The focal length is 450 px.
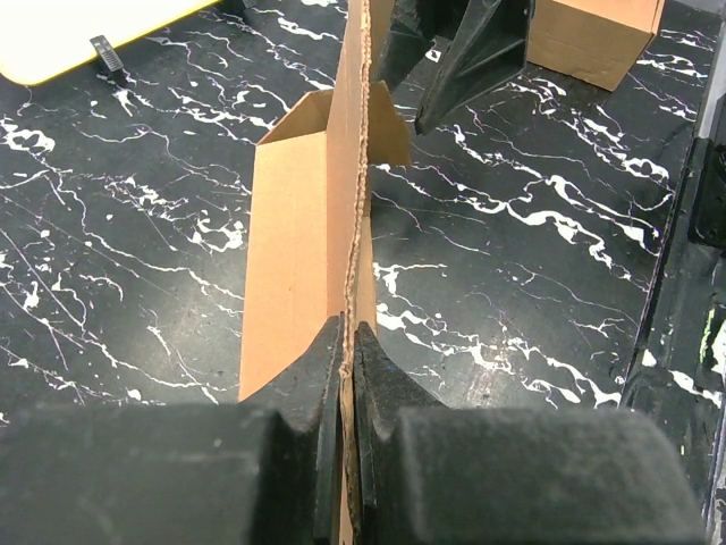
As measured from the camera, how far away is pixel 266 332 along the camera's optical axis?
0.772ft

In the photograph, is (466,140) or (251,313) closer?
(251,313)

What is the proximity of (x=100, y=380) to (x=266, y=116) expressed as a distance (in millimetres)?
260

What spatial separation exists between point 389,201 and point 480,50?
142 millimetres

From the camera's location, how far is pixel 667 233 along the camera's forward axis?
0.39 meters

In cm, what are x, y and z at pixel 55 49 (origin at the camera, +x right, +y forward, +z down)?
(-25.7, 37.7, -19.4)

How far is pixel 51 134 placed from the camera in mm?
384

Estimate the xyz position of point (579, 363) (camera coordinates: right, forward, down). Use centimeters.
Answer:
(16.9, 33.2, 6.6)

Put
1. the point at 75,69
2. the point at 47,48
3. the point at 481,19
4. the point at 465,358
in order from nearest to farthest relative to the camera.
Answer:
1. the point at 481,19
2. the point at 465,358
3. the point at 47,48
4. the point at 75,69

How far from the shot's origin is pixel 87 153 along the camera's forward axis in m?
0.38

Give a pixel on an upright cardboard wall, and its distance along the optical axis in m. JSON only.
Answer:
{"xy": [301, 227], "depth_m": 0.253}

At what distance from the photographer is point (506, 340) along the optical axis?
336 mm

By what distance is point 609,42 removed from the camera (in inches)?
16.52

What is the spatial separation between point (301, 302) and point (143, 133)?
0.26 metres

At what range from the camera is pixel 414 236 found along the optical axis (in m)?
0.37

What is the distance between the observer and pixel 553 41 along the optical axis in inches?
17.26

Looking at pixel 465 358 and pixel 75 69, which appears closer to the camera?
pixel 465 358

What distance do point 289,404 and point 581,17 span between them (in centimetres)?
48.2
